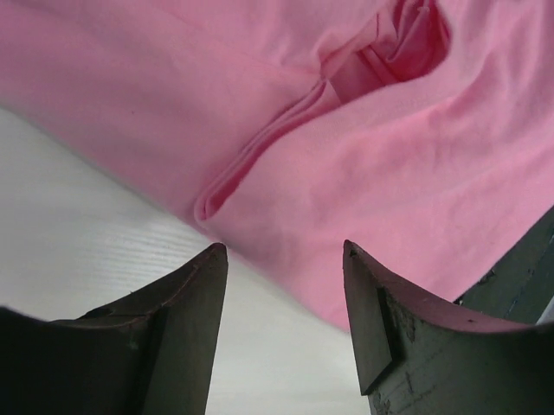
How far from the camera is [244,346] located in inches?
8.37

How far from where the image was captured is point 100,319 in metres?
0.067

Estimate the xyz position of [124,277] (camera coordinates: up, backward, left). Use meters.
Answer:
(-0.035, -0.169, 0.079)

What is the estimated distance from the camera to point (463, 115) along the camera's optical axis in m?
0.192

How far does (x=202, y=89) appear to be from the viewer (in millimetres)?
144

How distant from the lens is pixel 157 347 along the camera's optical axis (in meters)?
0.070

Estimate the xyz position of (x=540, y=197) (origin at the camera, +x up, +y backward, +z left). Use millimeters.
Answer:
(8, -242, -188)

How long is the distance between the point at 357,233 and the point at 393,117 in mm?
68

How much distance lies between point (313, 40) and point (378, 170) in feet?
0.246

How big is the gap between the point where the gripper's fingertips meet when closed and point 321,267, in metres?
0.055

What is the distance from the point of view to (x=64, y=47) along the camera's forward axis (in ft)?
0.400

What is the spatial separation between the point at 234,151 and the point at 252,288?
8.5cm

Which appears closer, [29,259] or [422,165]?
[29,259]

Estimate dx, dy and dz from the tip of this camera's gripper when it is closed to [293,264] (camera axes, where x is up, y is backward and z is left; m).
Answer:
(-0.012, -0.037, -0.005)

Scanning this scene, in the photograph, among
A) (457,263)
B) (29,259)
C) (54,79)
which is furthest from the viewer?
(457,263)

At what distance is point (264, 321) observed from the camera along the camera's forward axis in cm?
21.1

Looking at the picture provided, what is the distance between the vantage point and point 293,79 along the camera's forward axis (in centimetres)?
15.4

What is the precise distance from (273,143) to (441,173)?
0.339 feet

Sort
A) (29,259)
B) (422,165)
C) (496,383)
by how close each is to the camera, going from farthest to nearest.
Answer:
(422,165) > (29,259) > (496,383)

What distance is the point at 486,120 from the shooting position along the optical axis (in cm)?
19.7

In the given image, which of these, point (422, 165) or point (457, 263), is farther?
point (457, 263)

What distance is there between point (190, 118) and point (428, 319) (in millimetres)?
122

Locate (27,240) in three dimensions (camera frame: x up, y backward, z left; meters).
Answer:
(-0.014, -0.147, 0.112)

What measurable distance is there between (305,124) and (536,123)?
15.6cm

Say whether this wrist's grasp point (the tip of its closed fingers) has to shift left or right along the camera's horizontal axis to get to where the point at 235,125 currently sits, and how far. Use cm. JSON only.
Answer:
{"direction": "left", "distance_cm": 2.2}

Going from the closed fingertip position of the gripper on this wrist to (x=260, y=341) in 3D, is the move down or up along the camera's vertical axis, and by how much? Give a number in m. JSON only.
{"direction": "down", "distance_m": 0.066}
